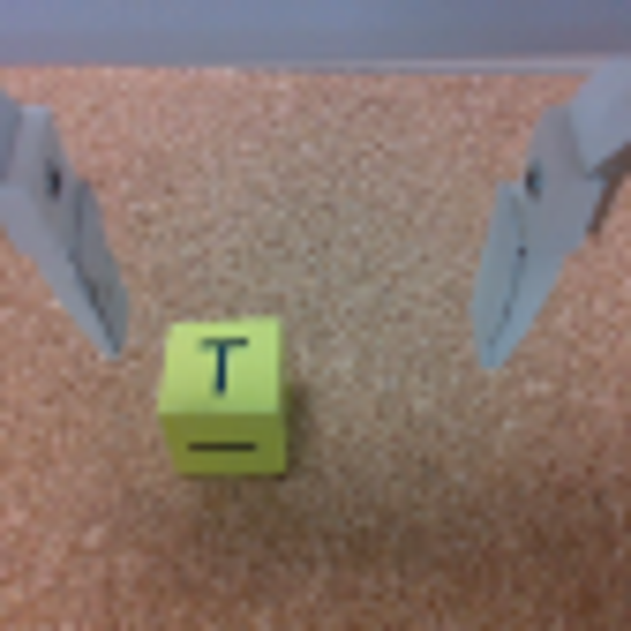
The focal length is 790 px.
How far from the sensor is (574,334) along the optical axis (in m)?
0.276

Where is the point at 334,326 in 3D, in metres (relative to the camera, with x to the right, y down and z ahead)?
(0.004, 0.004, 0.281)

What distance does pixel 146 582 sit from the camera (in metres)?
0.221

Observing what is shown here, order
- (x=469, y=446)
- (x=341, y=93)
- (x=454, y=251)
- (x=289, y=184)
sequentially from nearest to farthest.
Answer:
(x=469, y=446) < (x=454, y=251) < (x=289, y=184) < (x=341, y=93)

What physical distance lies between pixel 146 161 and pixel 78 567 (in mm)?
183

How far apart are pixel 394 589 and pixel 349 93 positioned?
0.237 meters

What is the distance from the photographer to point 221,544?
0.228 m

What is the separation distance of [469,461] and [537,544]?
3.1 centimetres

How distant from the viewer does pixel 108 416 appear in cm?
25.7

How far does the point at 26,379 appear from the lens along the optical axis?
0.880 feet

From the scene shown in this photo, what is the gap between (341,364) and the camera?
269 millimetres

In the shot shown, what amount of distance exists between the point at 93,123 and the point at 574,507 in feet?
0.862

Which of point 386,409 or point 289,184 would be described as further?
point 289,184

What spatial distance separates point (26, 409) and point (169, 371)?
0.208ft

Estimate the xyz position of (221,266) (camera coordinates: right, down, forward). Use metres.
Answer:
(-0.039, -0.019, 0.302)

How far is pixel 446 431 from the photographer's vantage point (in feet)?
0.822

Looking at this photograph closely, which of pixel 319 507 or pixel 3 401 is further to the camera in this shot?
pixel 3 401

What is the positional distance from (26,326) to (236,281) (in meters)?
0.076

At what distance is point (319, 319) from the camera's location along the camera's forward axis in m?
0.283

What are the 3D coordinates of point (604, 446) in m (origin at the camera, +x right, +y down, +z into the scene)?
(0.087, 0.040, 0.246)

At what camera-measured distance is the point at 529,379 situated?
0.263 meters

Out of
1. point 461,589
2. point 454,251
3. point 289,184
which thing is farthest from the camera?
point 289,184

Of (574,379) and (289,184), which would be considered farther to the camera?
(289,184)
